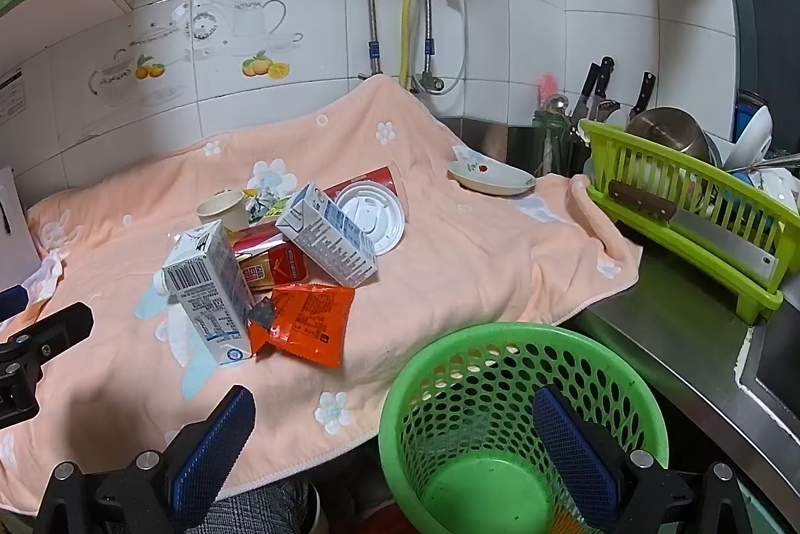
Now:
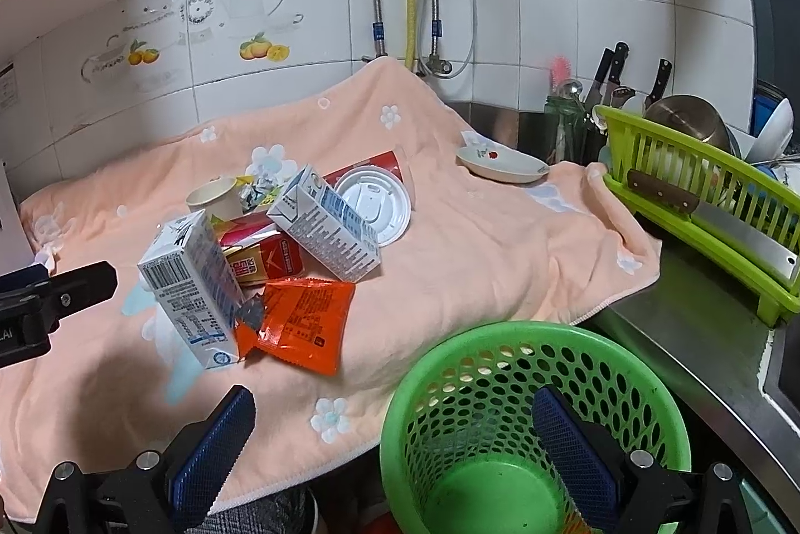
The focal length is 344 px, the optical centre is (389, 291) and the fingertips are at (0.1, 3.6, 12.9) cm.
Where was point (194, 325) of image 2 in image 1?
[212, 324]
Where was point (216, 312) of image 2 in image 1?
[232, 311]
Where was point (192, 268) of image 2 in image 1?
[213, 271]
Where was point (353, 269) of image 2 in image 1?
[353, 276]
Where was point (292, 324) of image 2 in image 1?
[300, 323]
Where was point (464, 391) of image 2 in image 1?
[455, 388]
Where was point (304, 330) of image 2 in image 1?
[311, 328]
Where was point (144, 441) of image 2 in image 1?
[160, 431]
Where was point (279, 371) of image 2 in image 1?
[287, 365]
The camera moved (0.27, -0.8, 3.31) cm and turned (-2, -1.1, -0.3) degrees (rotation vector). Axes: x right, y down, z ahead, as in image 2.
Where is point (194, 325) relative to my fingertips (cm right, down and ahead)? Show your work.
In image 1: (212, 324)
Lens distortion: too large to triangulate
Depth by eye: about 22.1 cm
Right of the camera: about -14.2 cm
Down from the camera: about 2.5 cm
Offset = (right, down, depth) - fingertips = (-14.2, 2.5, 22.1) - (0.1, 3.6, 12.9) = (-14.3, -1.1, 9.2) cm
Would closing now pinch that exact spot? no
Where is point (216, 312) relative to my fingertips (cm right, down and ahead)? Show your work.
In image 1: (232, 311)
Lens distortion: too large to triangulate
Depth by eye: about 21.8 cm
Right of the camera: about -12.2 cm
Down from the camera: about 1.4 cm
Offset = (right, down, depth) - fingertips = (-12.2, 1.4, 21.8) - (0.1, 3.6, 12.9) = (-12.3, -2.2, 8.9) cm
Would closing now pinch that exact spot? no
